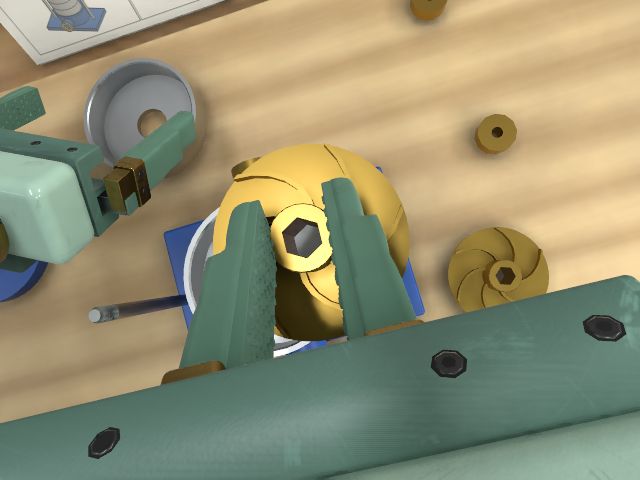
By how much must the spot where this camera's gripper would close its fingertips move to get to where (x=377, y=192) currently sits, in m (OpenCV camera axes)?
(0.030, -0.009, 0.011)

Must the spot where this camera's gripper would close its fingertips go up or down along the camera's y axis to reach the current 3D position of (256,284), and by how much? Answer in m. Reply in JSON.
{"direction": "down", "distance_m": 0.021}

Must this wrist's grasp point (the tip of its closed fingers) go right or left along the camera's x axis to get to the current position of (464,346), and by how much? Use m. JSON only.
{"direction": "right", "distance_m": 0.028}

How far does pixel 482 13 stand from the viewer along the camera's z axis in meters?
0.359

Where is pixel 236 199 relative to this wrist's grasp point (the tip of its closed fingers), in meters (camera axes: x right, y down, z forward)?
(-0.025, -0.007, 0.017)

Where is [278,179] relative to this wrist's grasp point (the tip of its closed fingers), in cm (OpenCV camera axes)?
(-0.8, -1.4, 1.2)

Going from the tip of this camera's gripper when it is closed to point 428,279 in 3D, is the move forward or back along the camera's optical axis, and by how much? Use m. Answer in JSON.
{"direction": "forward", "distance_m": 0.196}

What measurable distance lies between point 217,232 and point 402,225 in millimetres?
72

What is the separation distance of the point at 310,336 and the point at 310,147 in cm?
7.3

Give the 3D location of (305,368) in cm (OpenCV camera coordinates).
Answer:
(-0.2, 1.9, 6.4)

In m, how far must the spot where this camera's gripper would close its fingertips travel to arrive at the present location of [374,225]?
0.044

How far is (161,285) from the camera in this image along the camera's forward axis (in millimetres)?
370

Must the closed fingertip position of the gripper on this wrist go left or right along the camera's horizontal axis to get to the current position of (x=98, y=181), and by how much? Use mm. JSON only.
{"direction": "left", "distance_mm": 113}

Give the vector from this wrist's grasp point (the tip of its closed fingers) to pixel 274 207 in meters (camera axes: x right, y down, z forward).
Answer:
(-0.010, -0.004, 0.015)

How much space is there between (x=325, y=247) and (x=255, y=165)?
0.048 metres

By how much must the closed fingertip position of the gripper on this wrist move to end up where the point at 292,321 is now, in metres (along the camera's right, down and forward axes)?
(-0.003, 0.040, 0.012)

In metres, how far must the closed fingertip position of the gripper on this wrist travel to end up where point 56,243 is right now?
0.131

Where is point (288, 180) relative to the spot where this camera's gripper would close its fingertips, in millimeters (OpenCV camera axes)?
(-4, -13, 10)

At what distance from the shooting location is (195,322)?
10.0 cm

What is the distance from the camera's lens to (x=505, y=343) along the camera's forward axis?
2.31 inches
